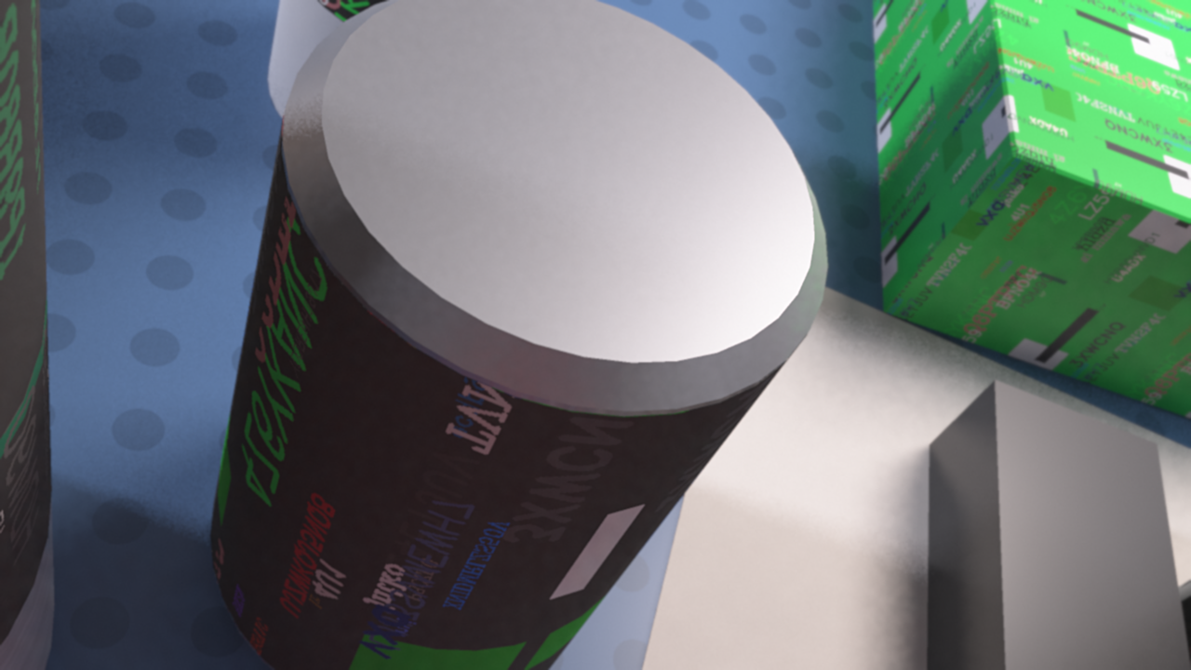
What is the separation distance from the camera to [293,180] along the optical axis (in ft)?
0.460

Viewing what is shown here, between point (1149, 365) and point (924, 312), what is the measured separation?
64 mm

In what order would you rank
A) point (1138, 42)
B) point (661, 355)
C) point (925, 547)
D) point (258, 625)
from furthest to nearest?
1. point (1138, 42)
2. point (925, 547)
3. point (258, 625)
4. point (661, 355)

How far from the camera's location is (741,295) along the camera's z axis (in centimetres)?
14.8

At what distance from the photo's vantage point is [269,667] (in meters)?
0.213

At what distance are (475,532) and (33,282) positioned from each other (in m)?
0.062

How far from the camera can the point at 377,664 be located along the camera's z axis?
0.629ft

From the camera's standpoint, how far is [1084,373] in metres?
0.330

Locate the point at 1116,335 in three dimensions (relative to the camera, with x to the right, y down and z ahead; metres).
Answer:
(0.137, 0.000, 0.317)

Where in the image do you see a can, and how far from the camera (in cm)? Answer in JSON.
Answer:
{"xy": [495, 328], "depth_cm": 13.2}

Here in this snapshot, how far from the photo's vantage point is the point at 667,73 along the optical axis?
170 mm

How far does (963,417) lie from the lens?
28.6 cm

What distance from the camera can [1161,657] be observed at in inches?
9.60

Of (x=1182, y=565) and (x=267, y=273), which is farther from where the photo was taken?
(x=1182, y=565)

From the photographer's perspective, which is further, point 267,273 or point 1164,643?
point 1164,643

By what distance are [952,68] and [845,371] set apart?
9.3cm

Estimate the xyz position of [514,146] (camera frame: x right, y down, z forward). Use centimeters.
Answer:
(-1.0, -2.4, 15.1)

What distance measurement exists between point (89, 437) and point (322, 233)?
11.6cm
